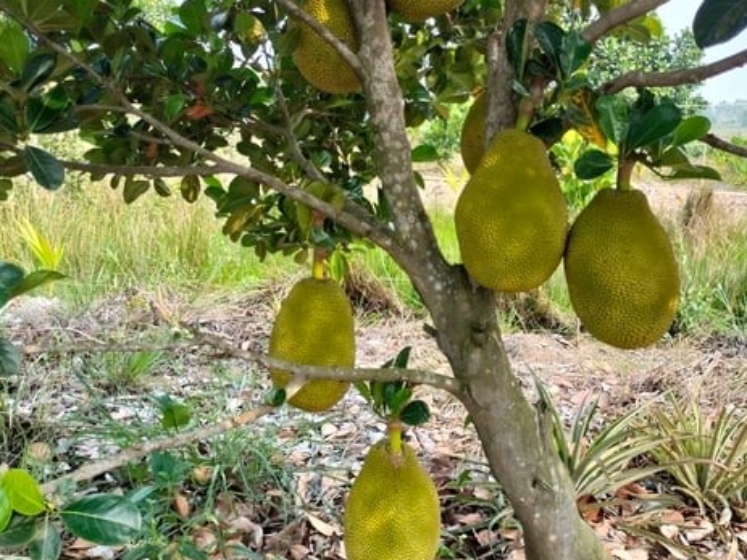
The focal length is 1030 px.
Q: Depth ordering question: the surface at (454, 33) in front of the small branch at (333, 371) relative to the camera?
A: No.
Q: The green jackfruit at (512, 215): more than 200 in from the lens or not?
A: No.
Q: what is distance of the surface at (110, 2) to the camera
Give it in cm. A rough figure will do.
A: 278 cm.
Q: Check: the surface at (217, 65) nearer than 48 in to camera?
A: No.
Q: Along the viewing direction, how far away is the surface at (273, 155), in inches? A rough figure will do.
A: 131 in.
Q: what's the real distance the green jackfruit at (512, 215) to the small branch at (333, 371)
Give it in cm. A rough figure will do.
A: 54 cm.
